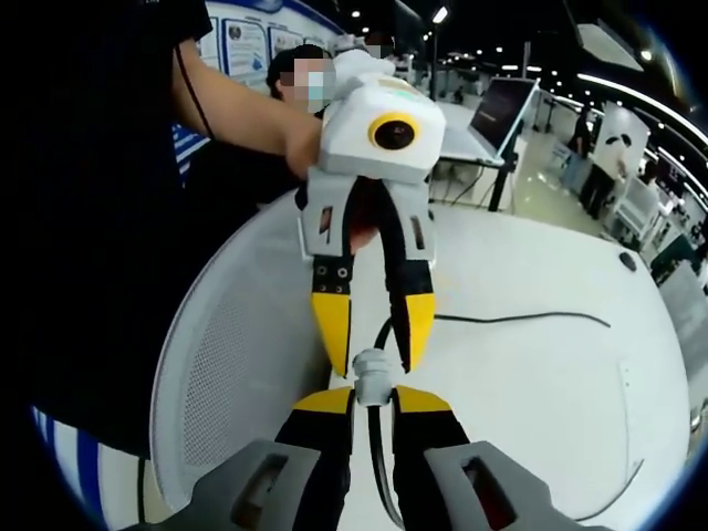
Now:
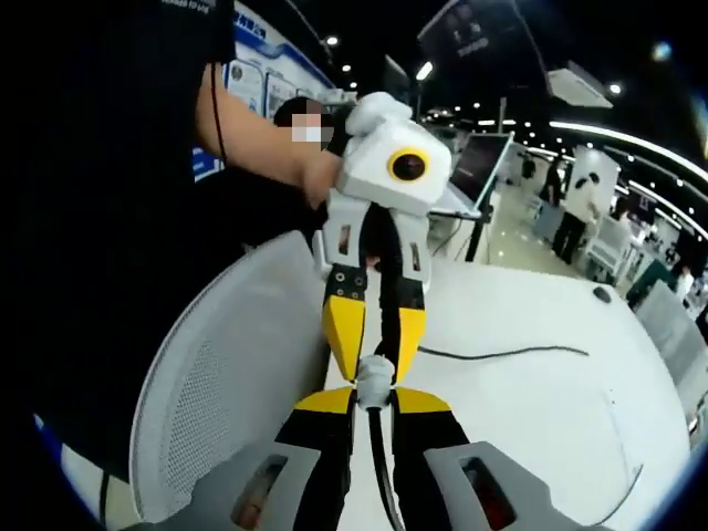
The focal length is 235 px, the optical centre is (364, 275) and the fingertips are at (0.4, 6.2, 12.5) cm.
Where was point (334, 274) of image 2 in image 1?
[316, 267]
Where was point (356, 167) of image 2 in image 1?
[334, 141]
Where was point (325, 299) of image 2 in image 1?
[312, 290]
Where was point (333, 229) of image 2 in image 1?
[313, 213]
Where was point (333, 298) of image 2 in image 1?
[315, 294]
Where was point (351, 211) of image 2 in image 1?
[333, 190]
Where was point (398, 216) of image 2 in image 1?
[393, 186]
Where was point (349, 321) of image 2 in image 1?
[333, 319]
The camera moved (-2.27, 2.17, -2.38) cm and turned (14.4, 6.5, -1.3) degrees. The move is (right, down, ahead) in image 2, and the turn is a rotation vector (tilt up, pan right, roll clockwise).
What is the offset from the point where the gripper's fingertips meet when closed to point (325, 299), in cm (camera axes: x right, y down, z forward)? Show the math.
Match in image 1: (312, 290)
Lens distortion: small
Corrected for the turn = (312, 290) rotated by (-14.4, -6.5, 1.3) degrees = (279, 352)
Shift in y = 352 − 299 = 53 px
Pixels from centre = 352 − 275 = 77 px
Depth = (focal length × move down − pixels from centre × move ahead) / shift = (235 × 2.17 − 77 × (-2.38)) / 53 = (509.95 − (-183.26)) / 53 = 693.21 / 53 = 13.1 cm
Right of the camera = (x − centre x) × depth / focal length = (325 − 364) × 13.1 / 235 = -2.2 cm
Down from the camera = (y − centre y) × depth / focal length = (299 − 275) × 13.1 / 235 = 1.3 cm
From the fingertips = (right, down, depth) − fingertips = (-2.2, 1.3, 13.1) − (0.4, 6.2, 12.5) = (-2.6, -4.9, 0.6) cm
Is that point where the fingertips would close? no
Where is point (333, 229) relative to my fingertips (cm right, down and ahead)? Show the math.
Match in image 1: (313, 213)
Lens distortion: small
Corrected for the turn = (313, 213) rotated by (-14.4, -6.5, 1.3) degrees = (287, 271)
Shift in x = 287 − 333 = -46 px
Pixels from centre = 287 − 364 = -77 px
Depth = (focal length × move right − pixels from centre × move ahead) / shift = (235 × (-2.27) − (-77) × (-2.38)) / (-46) = (-533.45 − 183.26) / (-46) = -716.71 / (-46) = 15.6 cm
Right of the camera = (x − centre x) × depth / focal length = (333 − 364) × 15.6 / 235 = -2.1 cm
Down from the camera = (y − centre y) × depth / focal length = (229 − 275) × 15.6 / 235 = -3.1 cm
From the fingertips = (right, down, depth) − fingertips = (-2.1, -3.1, 15.6) − (0.4, 6.2, 12.5) = (-2.5, -9.3, 3.1) cm
Is that point where the fingertips would close? no
